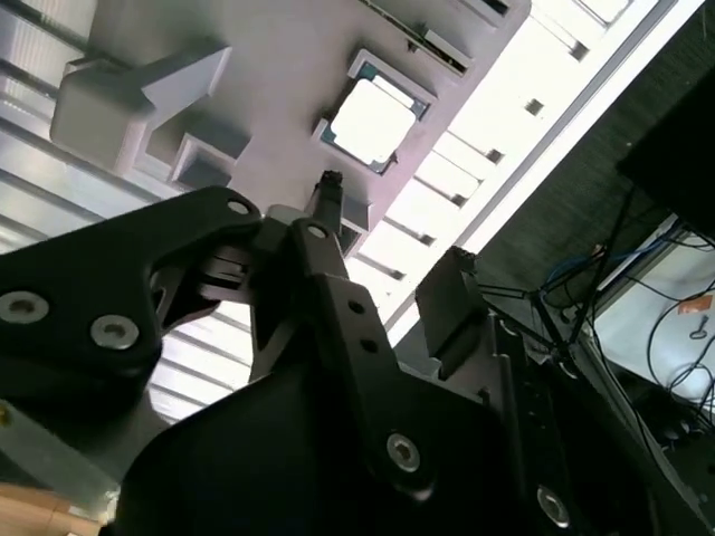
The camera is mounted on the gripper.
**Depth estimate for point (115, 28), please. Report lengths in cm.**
approx. 26.3 centimetres

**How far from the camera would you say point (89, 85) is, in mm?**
approx. 150 millimetres

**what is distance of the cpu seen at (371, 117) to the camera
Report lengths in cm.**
approx. 27.4 centimetres

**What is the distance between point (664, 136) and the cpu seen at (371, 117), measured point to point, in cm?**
approx. 113.4 centimetres

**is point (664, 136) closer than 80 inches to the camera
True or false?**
true

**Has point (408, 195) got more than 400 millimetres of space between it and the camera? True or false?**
false

